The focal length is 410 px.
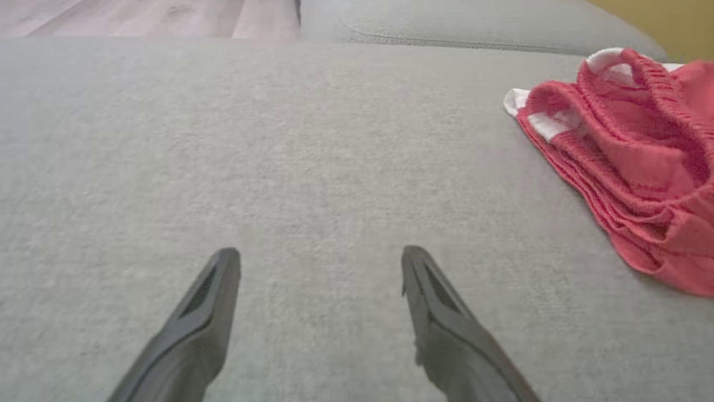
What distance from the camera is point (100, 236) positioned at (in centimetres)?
15.9

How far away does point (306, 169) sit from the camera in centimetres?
20.7

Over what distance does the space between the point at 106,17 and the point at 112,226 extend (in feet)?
6.151

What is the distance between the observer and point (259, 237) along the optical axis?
169 mm

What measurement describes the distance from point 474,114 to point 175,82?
19.9 cm

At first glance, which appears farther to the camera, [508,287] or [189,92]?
[189,92]

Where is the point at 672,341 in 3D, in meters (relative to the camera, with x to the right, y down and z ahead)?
(0.119, 0.053, 0.159)

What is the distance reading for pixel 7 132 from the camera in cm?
20.8

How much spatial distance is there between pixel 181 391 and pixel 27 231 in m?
0.141

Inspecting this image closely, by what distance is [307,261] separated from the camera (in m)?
0.162

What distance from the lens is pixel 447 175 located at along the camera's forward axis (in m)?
0.215

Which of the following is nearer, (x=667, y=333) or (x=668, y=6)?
(x=667, y=333)

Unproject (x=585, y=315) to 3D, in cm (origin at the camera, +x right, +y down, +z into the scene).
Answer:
(8.8, 4.4, 16.2)

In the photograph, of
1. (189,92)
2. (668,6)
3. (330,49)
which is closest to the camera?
(189,92)

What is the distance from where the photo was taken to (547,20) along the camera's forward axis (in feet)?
2.159

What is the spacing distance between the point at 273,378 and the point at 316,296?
34 millimetres

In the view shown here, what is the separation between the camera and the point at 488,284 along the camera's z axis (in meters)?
0.166

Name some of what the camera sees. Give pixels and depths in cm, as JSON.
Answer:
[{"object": "garment", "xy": [686, 168], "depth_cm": 18.4}]
